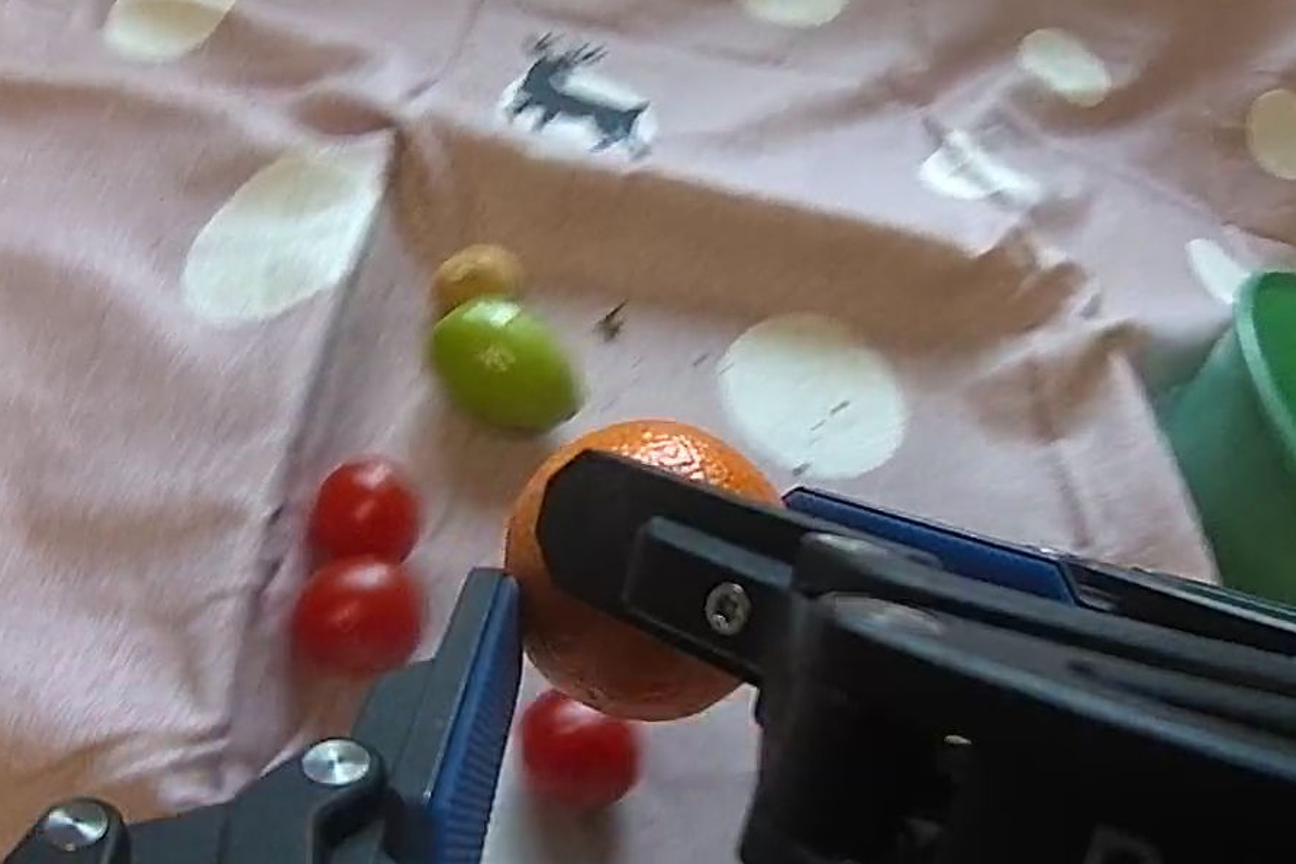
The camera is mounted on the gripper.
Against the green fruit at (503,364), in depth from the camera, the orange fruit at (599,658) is closer.
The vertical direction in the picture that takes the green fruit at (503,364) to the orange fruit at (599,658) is down.
